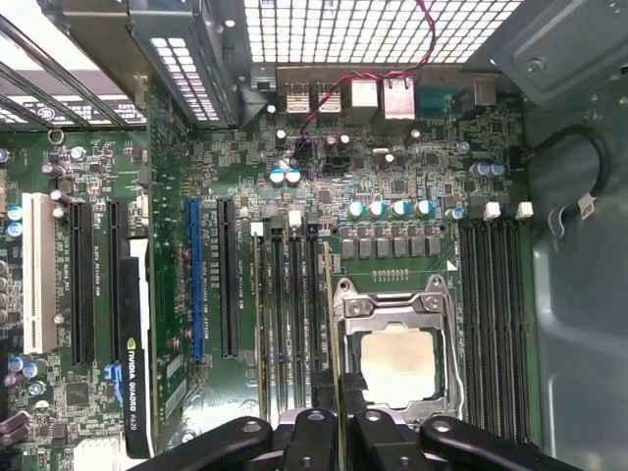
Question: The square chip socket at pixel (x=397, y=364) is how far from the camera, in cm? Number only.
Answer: 22.4

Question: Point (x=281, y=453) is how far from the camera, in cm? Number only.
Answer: 10.4

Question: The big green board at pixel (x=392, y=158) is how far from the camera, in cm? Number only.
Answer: 22.3

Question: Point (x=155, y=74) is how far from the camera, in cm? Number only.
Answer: 15.9

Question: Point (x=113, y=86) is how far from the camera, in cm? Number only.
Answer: 19.0

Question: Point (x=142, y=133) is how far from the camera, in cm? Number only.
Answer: 22.5

